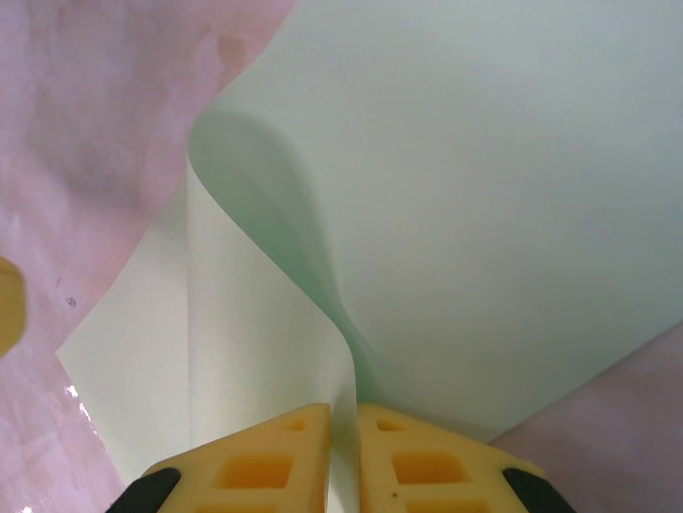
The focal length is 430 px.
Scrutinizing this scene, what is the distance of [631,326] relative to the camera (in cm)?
6.8

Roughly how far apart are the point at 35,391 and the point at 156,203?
0.101 meters

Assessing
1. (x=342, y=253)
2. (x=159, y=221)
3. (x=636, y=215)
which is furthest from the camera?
(x=159, y=221)

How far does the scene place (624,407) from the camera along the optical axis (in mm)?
69

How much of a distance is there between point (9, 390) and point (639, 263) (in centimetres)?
21.6

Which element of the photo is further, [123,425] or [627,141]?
[123,425]

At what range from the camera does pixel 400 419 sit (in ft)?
0.262

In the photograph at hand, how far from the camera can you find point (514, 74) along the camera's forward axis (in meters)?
0.075

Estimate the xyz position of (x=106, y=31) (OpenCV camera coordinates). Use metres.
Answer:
(-0.071, -0.068, 0.128)

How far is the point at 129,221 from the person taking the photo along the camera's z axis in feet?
0.420

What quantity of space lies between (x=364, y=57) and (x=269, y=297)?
55 millimetres

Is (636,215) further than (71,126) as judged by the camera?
No

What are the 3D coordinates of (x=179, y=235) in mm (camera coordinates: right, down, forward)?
(-45, -6, 118)

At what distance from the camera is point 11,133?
0.159 meters

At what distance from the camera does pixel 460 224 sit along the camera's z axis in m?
0.081

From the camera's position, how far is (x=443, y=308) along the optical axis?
8.3cm

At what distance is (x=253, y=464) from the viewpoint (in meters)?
0.070

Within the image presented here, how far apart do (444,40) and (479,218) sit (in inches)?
1.34

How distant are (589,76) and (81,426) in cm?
17.6

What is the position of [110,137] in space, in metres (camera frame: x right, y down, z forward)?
(-0.071, -0.036, 0.130)

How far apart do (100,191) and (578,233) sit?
132mm

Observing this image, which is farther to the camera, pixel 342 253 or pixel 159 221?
pixel 159 221

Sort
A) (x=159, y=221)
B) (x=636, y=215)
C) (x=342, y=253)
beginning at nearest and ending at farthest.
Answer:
(x=636, y=215) < (x=342, y=253) < (x=159, y=221)
